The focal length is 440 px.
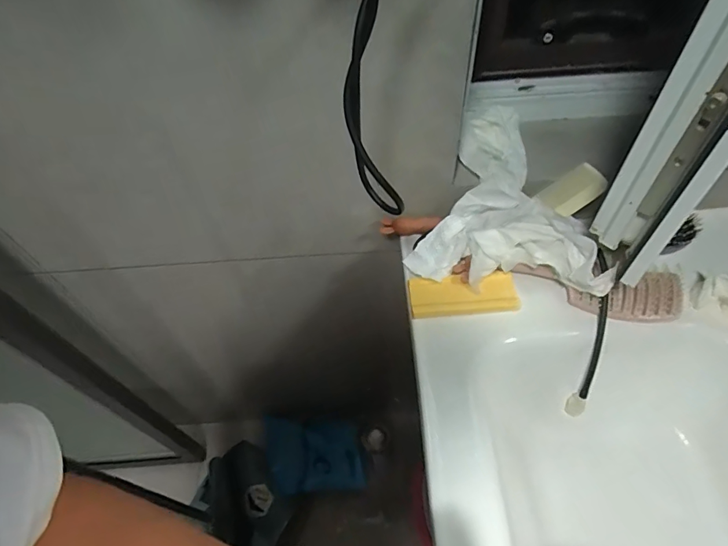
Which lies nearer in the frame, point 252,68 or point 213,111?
point 252,68

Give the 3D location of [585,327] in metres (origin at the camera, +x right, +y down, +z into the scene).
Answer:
(0.272, 0.067, 0.544)

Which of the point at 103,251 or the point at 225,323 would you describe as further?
the point at 225,323

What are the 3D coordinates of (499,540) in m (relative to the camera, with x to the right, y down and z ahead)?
(0.126, 0.250, 0.414)

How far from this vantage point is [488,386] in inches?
20.64

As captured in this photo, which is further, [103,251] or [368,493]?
[368,493]

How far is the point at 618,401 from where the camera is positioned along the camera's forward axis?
0.546 meters

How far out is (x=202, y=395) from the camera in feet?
3.891

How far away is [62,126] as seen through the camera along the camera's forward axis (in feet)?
1.586

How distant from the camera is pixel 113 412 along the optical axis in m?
0.894

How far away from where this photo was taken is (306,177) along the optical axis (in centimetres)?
59.7

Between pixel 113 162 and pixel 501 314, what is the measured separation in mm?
506

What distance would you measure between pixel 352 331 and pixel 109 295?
1.731 feet

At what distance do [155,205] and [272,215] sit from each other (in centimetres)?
15.9

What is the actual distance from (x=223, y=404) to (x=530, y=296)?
0.972 metres

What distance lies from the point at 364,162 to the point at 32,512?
1.067 feet

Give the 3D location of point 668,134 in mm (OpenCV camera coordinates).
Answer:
(249, -114, 364)

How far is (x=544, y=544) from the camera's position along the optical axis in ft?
1.568

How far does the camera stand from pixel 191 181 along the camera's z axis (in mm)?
587

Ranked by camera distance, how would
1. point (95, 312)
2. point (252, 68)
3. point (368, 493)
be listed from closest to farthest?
point (252, 68) < point (95, 312) < point (368, 493)

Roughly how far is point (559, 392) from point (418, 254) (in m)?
0.247

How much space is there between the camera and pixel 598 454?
54.9 cm

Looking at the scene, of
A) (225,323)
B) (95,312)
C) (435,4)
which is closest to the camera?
(435,4)
